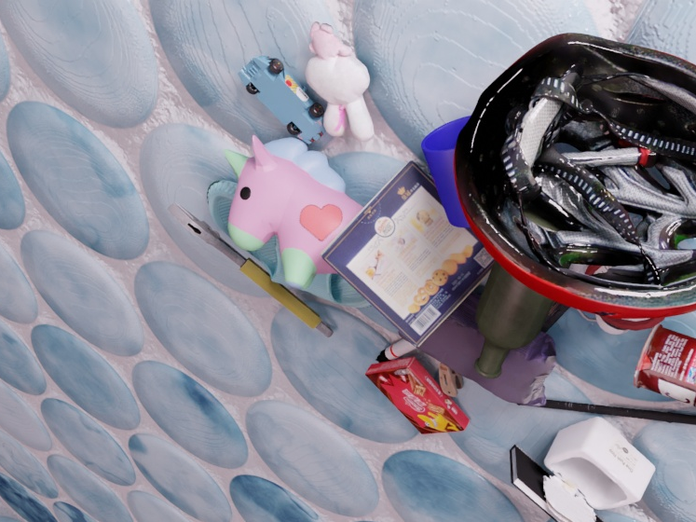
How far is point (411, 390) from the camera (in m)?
1.159
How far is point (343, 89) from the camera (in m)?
0.868
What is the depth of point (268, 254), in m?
1.054
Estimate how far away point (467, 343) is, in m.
0.969
